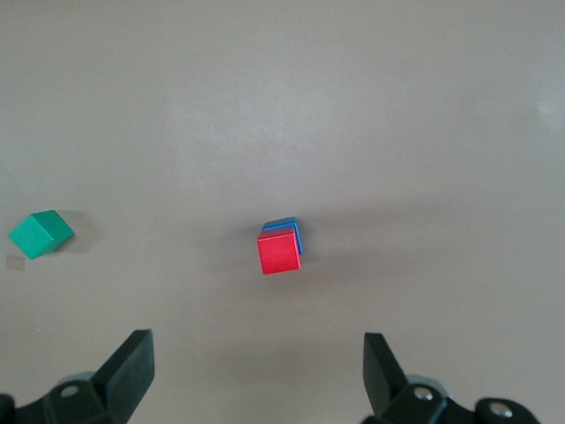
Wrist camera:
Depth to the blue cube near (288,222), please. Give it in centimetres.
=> 51.4 centimetres
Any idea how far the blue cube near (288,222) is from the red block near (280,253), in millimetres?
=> 63 millimetres
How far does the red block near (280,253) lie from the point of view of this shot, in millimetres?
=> 464 millimetres
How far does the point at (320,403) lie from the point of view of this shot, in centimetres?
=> 59.6 centimetres
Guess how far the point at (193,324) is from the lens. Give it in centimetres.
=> 58.0 centimetres
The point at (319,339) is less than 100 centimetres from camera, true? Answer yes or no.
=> yes
